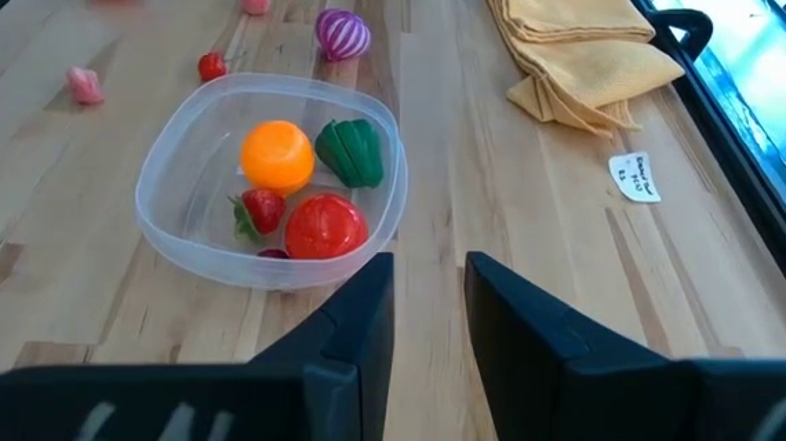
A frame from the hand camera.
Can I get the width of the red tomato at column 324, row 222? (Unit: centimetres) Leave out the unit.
5.1

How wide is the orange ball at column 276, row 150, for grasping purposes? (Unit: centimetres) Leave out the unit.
5.0

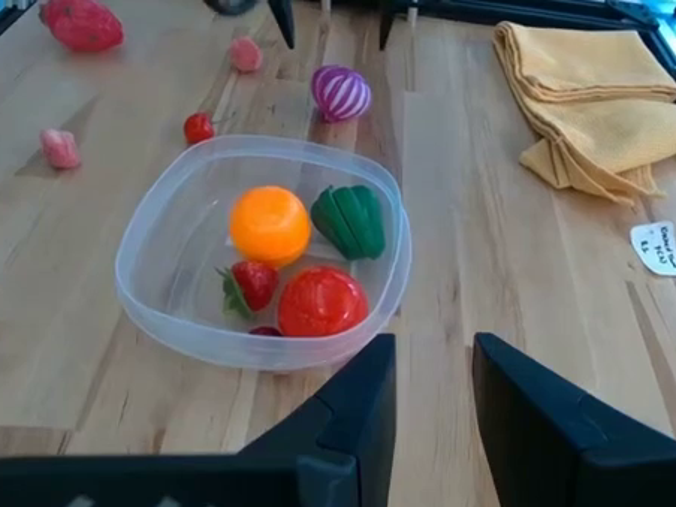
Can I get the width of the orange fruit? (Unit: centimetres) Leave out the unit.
5.1

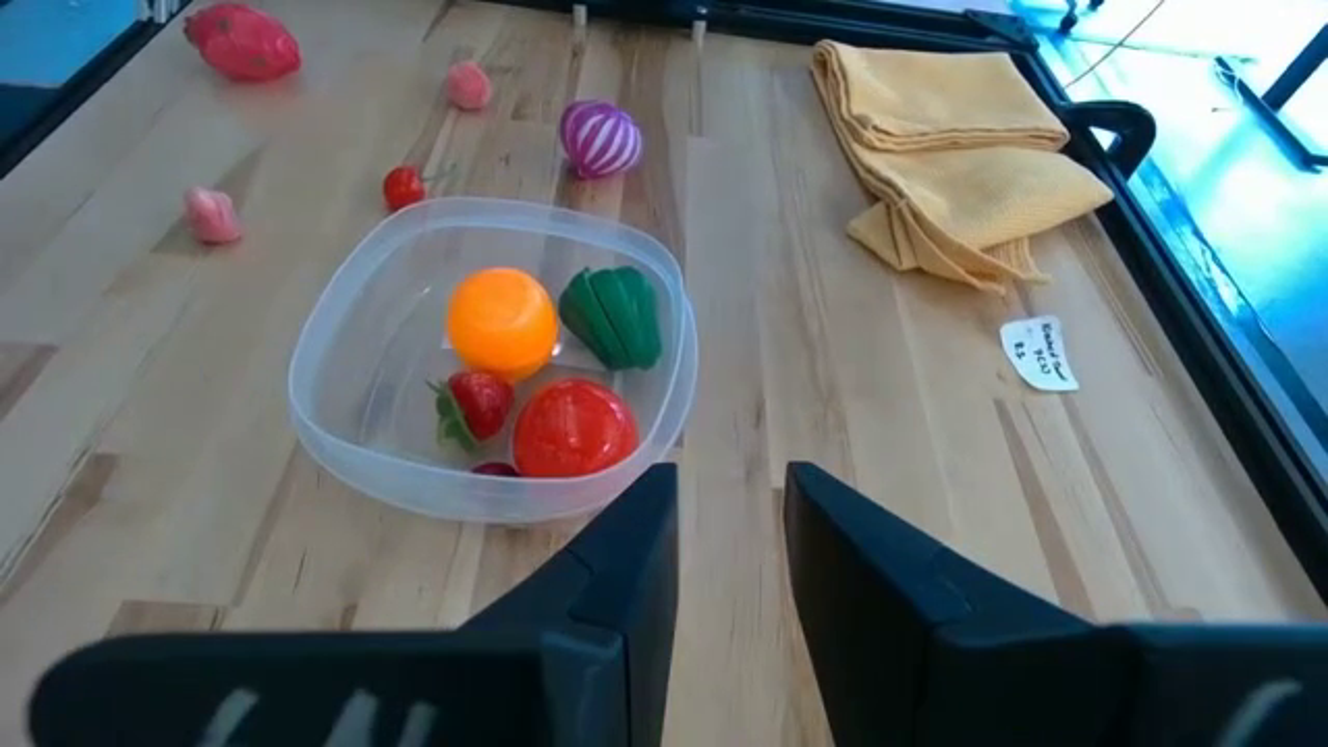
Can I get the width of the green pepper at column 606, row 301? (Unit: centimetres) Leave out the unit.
4.6

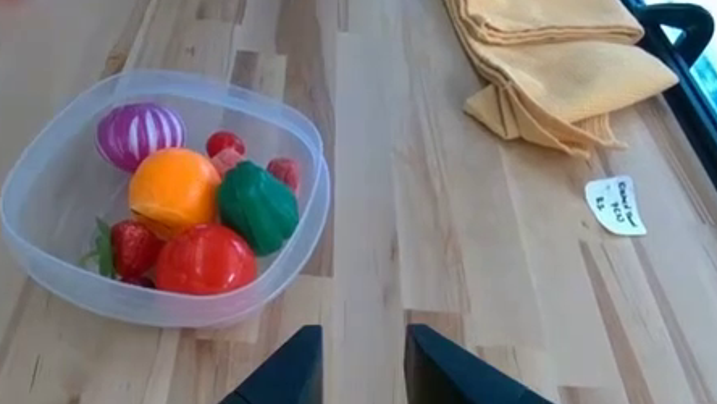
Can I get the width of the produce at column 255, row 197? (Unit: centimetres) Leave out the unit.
5.0

